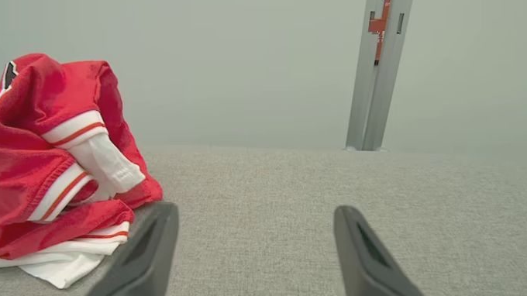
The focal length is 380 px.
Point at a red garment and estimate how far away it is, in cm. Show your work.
Pixel: (18, 208)
Endpoints: (0, 82), (53, 244)
Size in the image = sqrt((53 - 0)^2 + (244 - 82)^2) = 170 px
Real size: about 12.3 cm
Depth = focal length * real size / size in the image = 380 * 12.3 / 170 = 27.5 cm
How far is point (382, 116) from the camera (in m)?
0.767
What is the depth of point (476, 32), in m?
0.672
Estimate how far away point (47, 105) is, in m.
0.270
